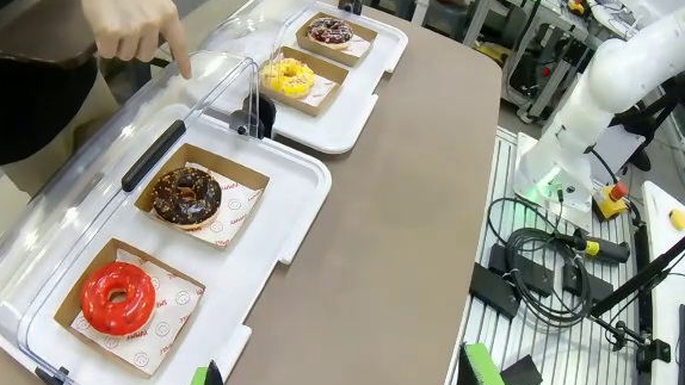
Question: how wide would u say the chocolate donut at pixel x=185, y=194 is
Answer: about 9.3 cm

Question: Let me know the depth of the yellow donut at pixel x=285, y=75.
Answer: about 73.9 cm

